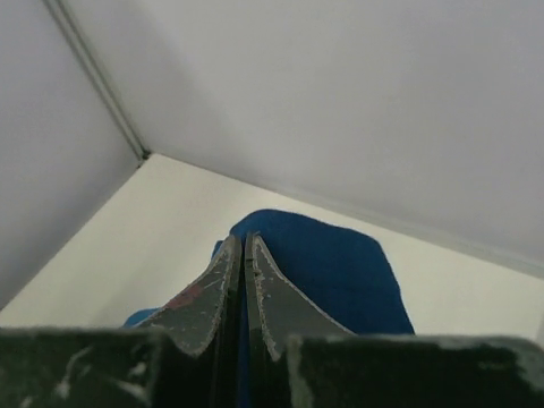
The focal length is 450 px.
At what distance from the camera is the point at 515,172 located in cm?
55.8

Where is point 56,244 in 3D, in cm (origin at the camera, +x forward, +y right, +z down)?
(94.8, -46.9, 8.7)

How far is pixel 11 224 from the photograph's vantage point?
85.8 centimetres

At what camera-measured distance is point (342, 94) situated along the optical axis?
1.997ft

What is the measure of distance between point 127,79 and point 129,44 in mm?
107

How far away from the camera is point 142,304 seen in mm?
761

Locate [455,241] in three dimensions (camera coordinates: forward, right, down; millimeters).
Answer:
(705, 286, 59)

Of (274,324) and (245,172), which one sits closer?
(274,324)

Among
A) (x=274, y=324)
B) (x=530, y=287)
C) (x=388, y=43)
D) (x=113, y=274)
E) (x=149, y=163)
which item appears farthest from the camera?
(x=149, y=163)

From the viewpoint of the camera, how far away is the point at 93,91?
3.012 feet

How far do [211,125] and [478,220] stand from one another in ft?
1.599

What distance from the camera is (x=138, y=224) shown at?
88.9cm

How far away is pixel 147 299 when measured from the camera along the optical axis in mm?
765

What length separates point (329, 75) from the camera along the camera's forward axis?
597 mm

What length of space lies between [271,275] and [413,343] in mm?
73

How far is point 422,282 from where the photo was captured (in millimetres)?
677

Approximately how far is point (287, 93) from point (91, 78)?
47.0cm

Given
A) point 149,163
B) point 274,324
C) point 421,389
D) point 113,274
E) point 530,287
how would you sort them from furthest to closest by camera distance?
1. point 149,163
2. point 113,274
3. point 530,287
4. point 274,324
5. point 421,389

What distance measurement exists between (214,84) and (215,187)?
24.1 cm

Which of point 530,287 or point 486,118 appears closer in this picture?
point 486,118

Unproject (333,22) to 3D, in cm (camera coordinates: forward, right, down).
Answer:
(53.1, 7.5, -22.1)

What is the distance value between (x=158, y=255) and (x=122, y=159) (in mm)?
331
